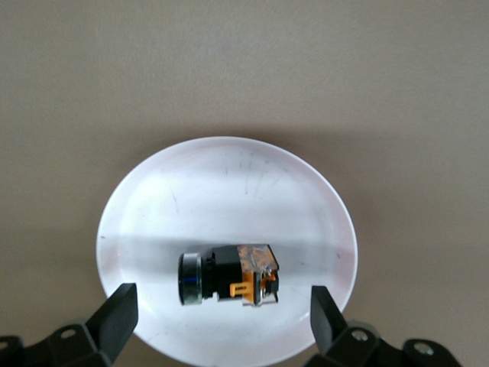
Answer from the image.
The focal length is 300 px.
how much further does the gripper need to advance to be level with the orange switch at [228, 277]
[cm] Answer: about 3.1 centimetres
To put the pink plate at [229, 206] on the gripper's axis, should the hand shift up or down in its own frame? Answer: up
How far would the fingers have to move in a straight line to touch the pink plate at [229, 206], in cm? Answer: about 6.8 centimetres
